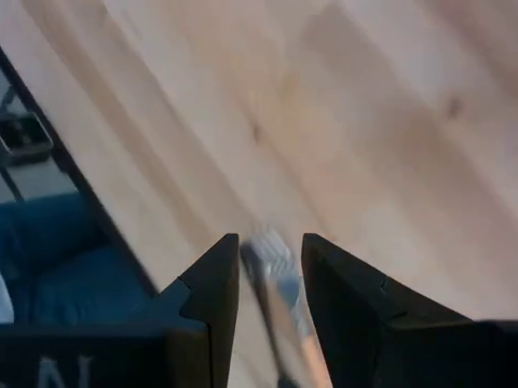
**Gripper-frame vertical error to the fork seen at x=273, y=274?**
down by 95 mm

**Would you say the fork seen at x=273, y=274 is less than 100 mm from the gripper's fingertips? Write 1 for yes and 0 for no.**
0

